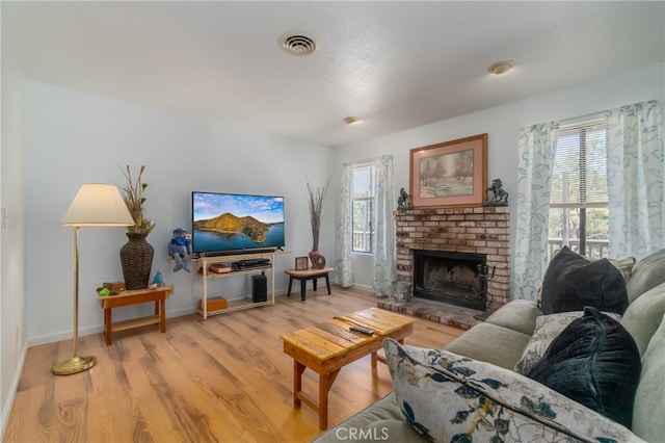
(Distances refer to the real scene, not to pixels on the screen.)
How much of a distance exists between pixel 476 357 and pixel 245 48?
2.54 m

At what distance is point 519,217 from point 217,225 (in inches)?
140

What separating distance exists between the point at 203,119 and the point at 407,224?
3086mm

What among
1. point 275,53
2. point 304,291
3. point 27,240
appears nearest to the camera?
point 275,53

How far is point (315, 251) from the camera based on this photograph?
4.71m

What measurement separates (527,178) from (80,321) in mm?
4927

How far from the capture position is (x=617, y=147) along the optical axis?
2.65m

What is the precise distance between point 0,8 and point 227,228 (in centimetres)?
252

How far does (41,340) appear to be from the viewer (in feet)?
9.12

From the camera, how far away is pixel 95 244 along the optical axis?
306cm

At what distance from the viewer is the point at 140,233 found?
9.80 feet

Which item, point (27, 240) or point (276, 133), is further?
point (276, 133)

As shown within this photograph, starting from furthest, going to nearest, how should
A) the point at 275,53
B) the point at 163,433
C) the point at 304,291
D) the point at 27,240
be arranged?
the point at 304,291 → the point at 27,240 → the point at 275,53 → the point at 163,433

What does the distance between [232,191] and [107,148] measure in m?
1.44

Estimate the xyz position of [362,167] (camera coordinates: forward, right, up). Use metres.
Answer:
(5.01, 0.51, 0.92)

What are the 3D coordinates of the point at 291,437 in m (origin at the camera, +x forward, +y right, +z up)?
(1.61, -0.23, -1.19)

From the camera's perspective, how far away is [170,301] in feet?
11.7

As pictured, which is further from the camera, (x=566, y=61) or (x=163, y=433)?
(x=566, y=61)

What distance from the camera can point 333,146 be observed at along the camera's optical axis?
5.25 m

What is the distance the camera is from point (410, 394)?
708 mm

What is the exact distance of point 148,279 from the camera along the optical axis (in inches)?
119

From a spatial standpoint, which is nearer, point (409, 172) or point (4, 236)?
point (4, 236)

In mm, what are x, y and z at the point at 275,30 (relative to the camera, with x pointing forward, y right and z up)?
(2008, -389, 1311)
